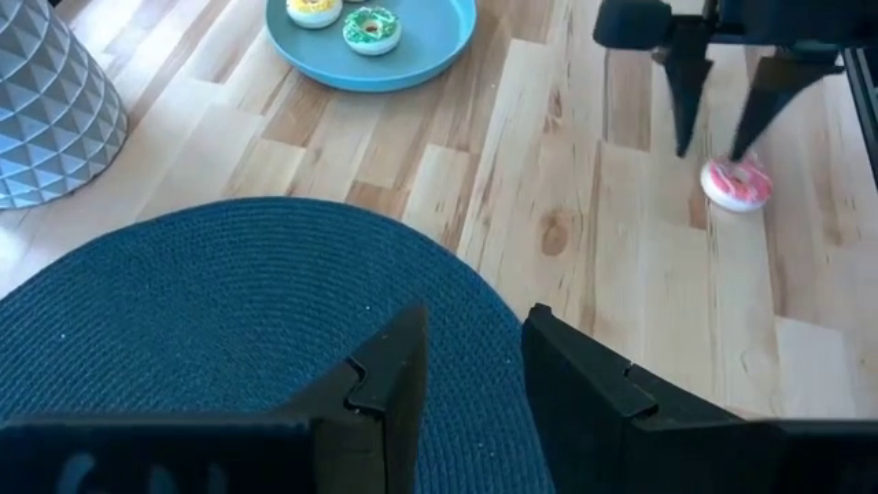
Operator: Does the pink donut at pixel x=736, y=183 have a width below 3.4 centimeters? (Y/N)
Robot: N
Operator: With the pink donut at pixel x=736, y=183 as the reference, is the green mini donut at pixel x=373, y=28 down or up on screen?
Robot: Up
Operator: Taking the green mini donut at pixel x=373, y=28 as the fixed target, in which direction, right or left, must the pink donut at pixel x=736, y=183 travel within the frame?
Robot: Left
